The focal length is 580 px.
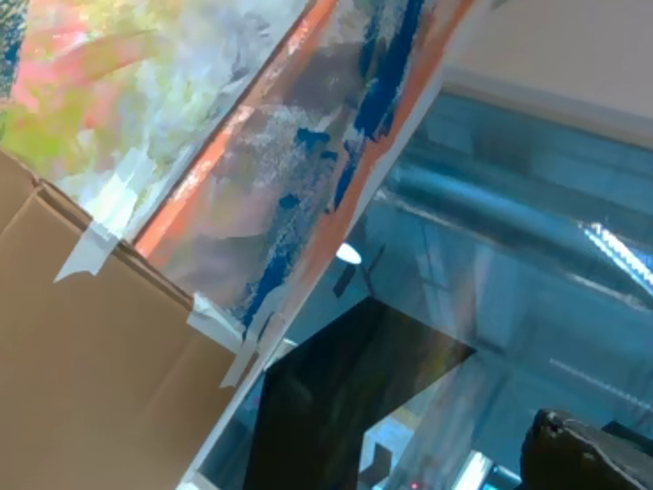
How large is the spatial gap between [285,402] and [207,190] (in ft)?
1.564

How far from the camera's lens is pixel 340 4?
0.823 m

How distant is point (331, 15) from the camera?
812 mm

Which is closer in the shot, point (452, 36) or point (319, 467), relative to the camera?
point (319, 467)

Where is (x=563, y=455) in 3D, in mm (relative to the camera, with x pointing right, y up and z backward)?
(34, -31, -89)

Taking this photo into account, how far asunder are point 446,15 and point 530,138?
0.288 meters

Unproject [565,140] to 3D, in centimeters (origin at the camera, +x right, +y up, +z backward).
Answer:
(44.5, 19.9, -114.9)

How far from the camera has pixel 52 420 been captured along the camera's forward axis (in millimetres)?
632

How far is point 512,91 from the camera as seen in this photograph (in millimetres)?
1124

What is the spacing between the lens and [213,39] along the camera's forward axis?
64.3cm

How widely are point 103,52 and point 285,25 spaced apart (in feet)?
0.921

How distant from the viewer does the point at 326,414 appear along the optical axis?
102.0 cm

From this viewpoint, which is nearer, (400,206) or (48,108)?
(48,108)

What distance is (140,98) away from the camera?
58.7 cm

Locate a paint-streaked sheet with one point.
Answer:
(207, 59)

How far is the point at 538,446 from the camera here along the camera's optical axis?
0.097 metres

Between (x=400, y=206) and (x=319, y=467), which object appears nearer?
(x=319, y=467)

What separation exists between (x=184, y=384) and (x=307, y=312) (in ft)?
1.087
